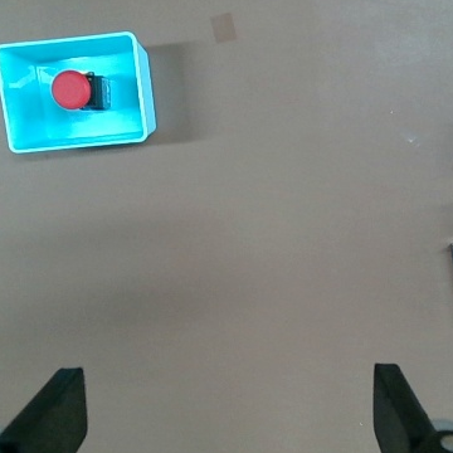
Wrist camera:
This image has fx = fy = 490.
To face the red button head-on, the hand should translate 17.9 cm to the left and 13.9 cm up.
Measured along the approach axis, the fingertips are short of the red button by 32.6 cm.
